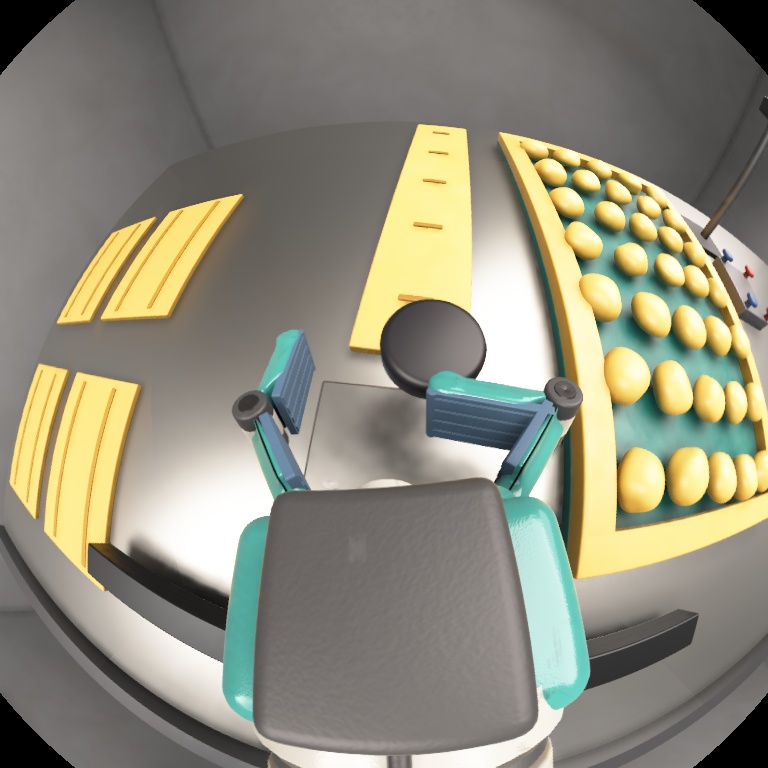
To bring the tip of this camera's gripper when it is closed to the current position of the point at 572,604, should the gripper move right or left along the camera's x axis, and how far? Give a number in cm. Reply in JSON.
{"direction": "right", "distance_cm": 3.3}

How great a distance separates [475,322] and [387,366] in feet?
0.14

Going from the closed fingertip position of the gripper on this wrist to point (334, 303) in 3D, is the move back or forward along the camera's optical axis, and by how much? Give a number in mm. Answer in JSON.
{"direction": "forward", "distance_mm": 113}

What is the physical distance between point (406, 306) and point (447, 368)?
1.29 inches

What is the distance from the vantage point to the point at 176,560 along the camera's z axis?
0.552 feet

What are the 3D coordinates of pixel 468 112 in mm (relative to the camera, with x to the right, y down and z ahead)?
(525, -1687, 1244)

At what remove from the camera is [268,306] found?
25.3 cm

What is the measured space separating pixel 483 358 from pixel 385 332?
0.132 ft

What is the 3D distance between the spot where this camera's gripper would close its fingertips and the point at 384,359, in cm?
2.2

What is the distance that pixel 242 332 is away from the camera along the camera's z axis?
24.4 centimetres

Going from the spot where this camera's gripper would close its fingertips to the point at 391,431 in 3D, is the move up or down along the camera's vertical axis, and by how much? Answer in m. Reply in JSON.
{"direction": "down", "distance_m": 0.041}

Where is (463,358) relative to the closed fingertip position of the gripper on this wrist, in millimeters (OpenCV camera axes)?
(29, 6, -25)

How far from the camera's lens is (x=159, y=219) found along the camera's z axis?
36.1 cm

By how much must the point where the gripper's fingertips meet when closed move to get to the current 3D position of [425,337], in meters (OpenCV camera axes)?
(0.015, -0.003, -0.020)

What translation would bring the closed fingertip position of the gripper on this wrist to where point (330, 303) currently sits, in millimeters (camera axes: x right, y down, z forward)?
(-48, -54, 113)

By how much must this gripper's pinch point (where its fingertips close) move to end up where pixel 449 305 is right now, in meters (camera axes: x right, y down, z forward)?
(0.026, -0.017, -0.015)

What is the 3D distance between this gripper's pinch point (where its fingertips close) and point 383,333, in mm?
18

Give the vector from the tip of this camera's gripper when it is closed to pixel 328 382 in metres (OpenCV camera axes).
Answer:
(-0.033, 0.015, 0.035)

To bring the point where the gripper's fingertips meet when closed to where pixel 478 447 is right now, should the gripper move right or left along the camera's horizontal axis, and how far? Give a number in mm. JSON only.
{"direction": "right", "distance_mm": 49}

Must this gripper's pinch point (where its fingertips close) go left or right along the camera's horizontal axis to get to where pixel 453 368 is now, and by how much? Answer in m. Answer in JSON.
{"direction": "right", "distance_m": 0.025}
